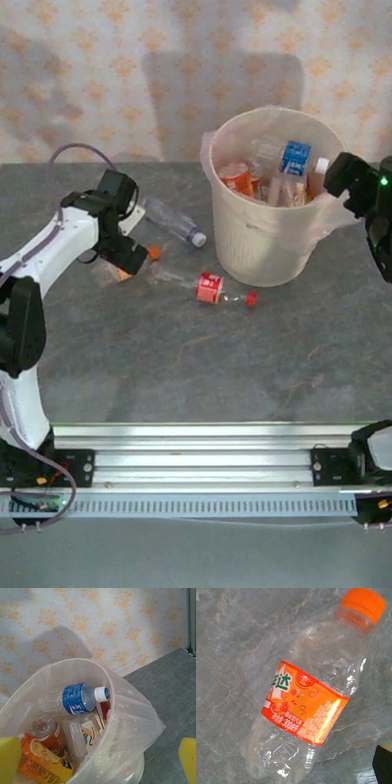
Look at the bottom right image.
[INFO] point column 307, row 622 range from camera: 18 centimetres
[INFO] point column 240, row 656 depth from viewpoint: 19 centimetres
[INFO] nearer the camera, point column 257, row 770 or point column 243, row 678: point column 257, row 770
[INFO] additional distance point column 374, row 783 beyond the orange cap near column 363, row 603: 5 centimetres
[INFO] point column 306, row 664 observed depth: 14 centimetres
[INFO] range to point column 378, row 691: 18 centimetres
